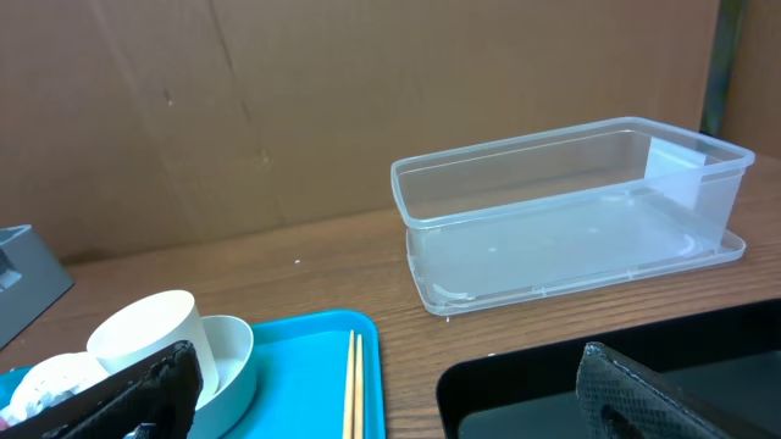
> After the gripper moves 10 cm in its pointing direction, are the fingertips beyond the point level with the bowl at 228,331? Write 1 for yes and 0 for no.
0
> State whether the bowl at 228,331 appears to the right or left of the fingertips in the image.
left
> Pick the cup at 159,321 as your reference: is the chopstick at 354,384 to the left or to the right in the frame?
right
